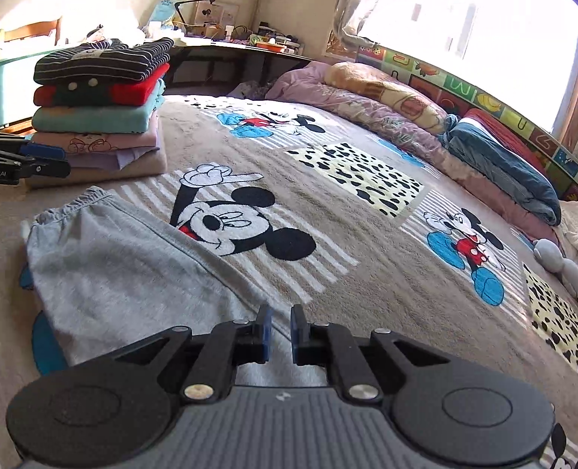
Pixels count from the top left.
Question: Let me know whether the bed at (360, 254) is farther from the camera than 60 cm. (yes/no)
Answer: no

Question: Give me the range from the camera to the point at (257, 298). [cm]
Answer: 22.3 cm

Question: Which one's nearer, the point at (355, 94) or the point at (424, 242)?
Answer: the point at (424, 242)

Question: How far is the point at (275, 112) from me, looking through this camera? [cm]
Answer: 85.8 cm

Question: Tell me the distance from the viewpoint to the point at (82, 133). [cm]
Answer: 29.9 cm

Question: Please tell me the depth of the point at (311, 126) as seen from the camera. [cm]
Answer: 82.0 cm

Question: What's the camera depth reading for the point at (370, 41)? [cm]
Answer: 120.2 cm

